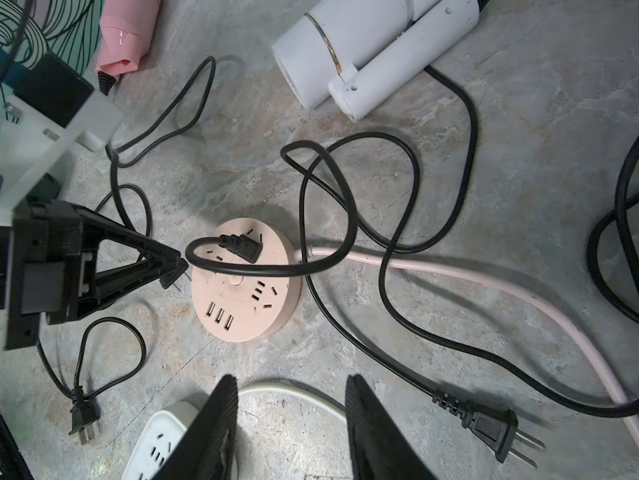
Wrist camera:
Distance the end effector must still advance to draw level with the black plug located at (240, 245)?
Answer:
15.3 cm
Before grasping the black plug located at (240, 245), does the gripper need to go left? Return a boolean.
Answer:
true
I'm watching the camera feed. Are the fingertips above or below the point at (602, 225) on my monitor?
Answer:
below
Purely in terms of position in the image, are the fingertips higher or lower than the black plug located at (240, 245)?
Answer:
lower
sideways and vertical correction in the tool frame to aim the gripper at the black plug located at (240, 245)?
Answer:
4.2 cm to the left / 2.8 cm down
